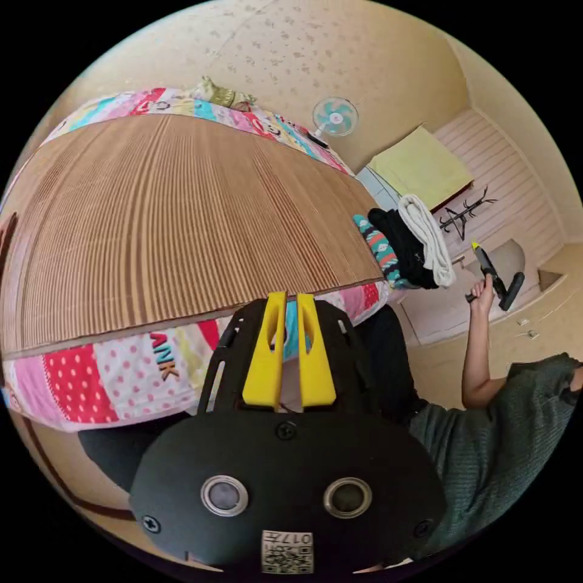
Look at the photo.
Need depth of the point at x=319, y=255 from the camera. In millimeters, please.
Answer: 458
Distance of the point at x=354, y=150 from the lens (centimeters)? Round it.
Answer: 169
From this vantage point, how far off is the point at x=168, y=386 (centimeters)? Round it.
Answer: 17
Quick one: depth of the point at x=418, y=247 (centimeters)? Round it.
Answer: 58
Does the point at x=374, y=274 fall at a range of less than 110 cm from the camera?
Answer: yes
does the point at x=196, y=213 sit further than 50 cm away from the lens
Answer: no
